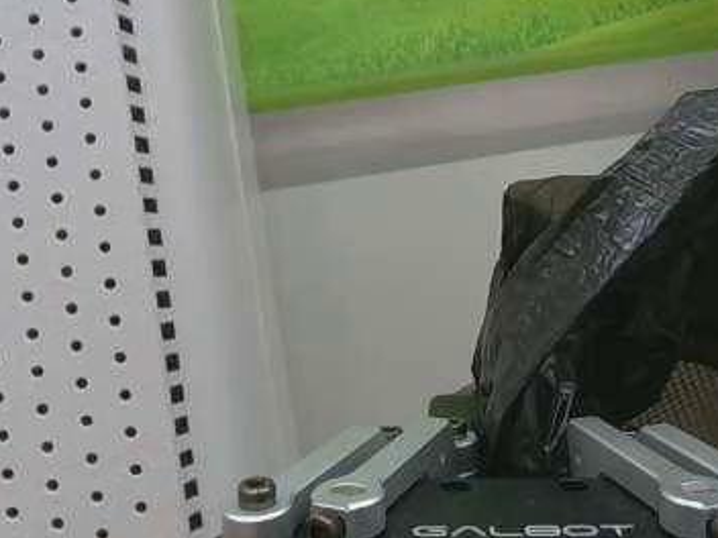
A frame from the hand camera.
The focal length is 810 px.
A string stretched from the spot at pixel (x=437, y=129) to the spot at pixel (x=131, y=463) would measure 61 cm.
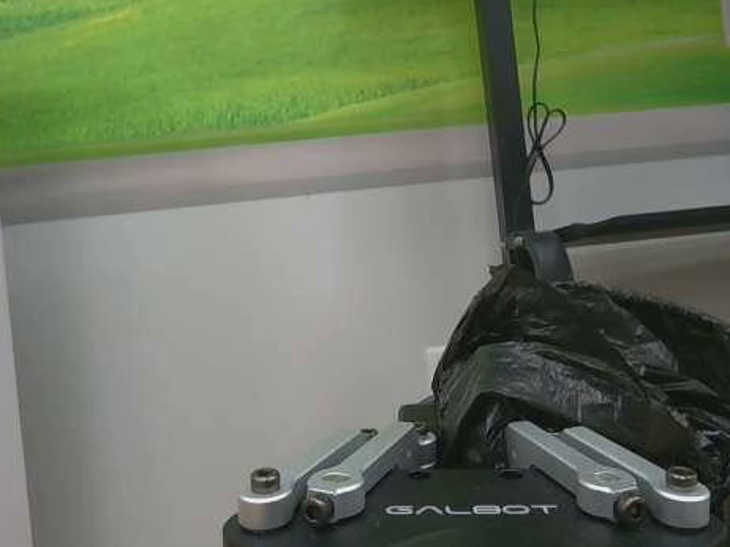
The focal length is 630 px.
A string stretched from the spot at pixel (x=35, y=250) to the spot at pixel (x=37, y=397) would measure 22 cm.
